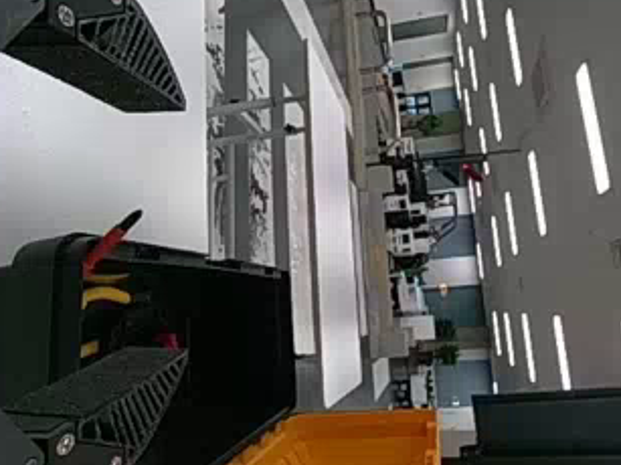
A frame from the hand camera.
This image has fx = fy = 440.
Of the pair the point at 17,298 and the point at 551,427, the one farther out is the point at 551,427.
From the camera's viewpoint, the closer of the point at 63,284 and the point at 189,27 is the point at 63,284.
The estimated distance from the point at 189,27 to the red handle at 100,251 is 21.9 inches.
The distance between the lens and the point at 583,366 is 192.2 inches.
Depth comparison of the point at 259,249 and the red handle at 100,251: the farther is the point at 259,249.
